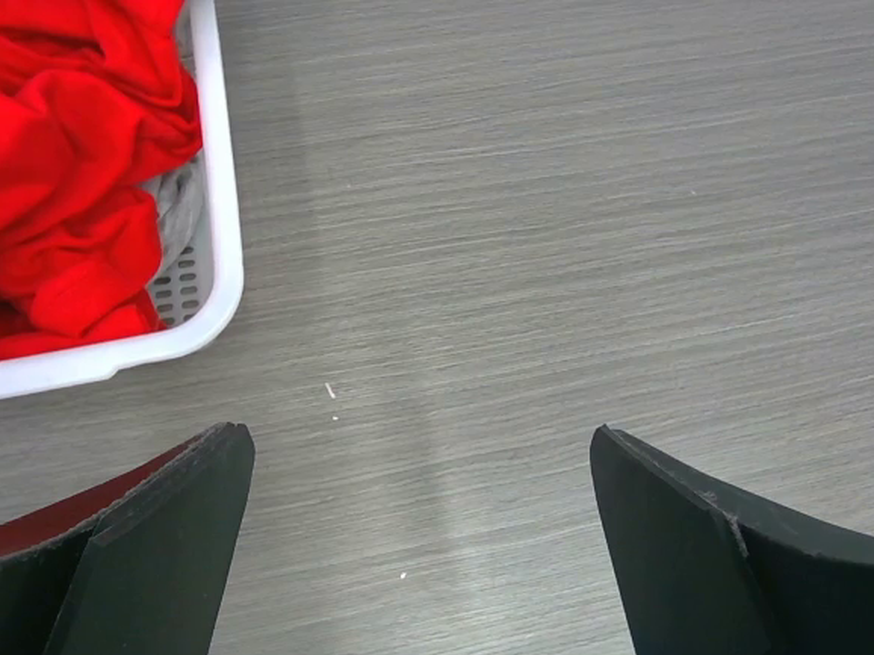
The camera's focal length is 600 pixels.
**To grab the white basket at (209, 309), do I steer left or right?**
Horizontally, the white basket at (209, 309) is offset from the gripper to the left.

**Looking down from my wrist, is the cloth at (74, 105) off to my left? True or false?**
true

**how much further forward from the jaw tips to the white basket at (209, 309)
Measure in meters.**
Counting only the direction the gripper points, the white basket at (209, 309) is ahead of the jaw tips by 0.113m.

**Along the gripper's pointing direction, would the cloth at (74, 105) lie beyond a 0.3m advance? True or false?**
false

